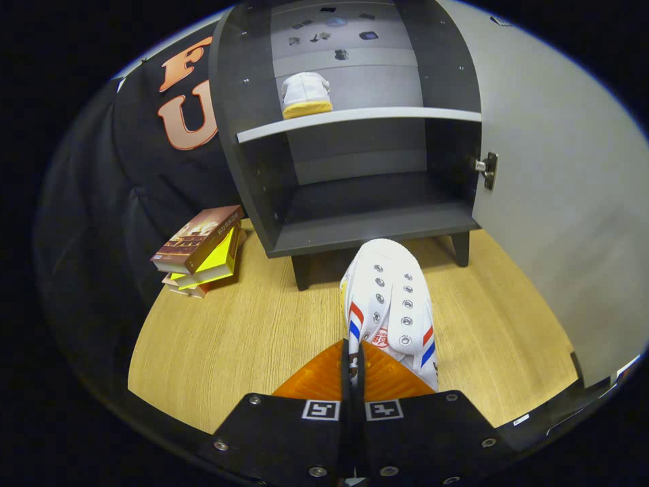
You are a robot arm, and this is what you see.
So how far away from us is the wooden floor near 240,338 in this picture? Roughly 349 millimetres.
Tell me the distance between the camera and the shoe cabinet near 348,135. Depth: 467 millimetres.
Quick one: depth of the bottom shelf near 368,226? Close to 351 millimetres.
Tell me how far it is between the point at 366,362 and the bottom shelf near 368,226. Straight line: 273 millimetres.
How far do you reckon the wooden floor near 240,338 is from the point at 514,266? About 578 millimetres apart.
